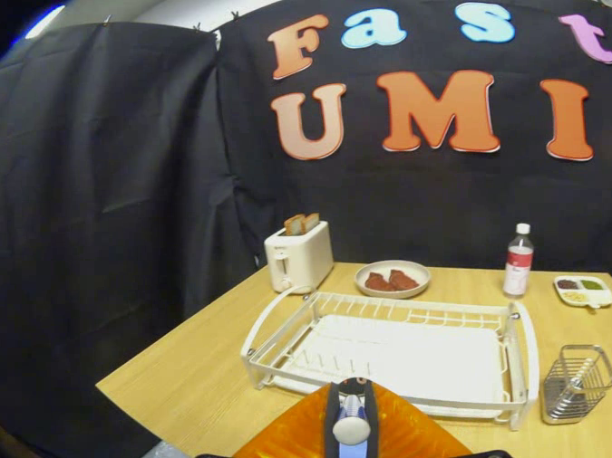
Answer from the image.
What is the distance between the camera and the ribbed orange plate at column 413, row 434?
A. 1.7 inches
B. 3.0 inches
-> B. 3.0 inches
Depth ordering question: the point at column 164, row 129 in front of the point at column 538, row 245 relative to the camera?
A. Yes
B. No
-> B. No
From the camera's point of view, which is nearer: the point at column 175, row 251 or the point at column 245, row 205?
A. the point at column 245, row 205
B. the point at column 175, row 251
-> B. the point at column 175, row 251
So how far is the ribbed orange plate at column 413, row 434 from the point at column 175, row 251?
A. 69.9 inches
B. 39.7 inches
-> B. 39.7 inches
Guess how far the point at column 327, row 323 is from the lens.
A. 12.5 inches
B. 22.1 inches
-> B. 22.1 inches
